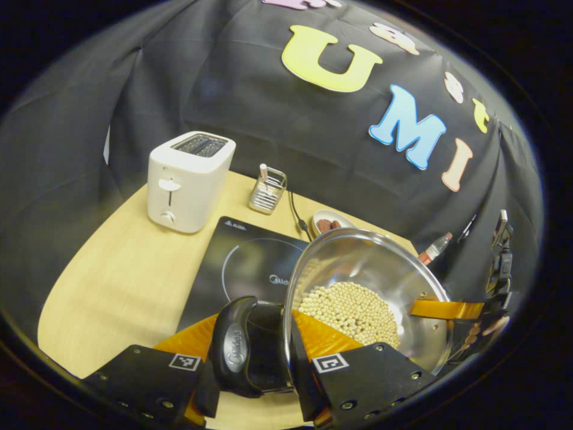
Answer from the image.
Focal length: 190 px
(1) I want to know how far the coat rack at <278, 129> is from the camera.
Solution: I don't see the coat rack anywhere in the frame.
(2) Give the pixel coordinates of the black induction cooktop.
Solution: <248, 262>
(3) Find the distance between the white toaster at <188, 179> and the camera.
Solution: The white toaster at <188, 179> sits about 27.8 centimeters away.
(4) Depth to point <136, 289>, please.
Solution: Roughly 21.5 centimeters.
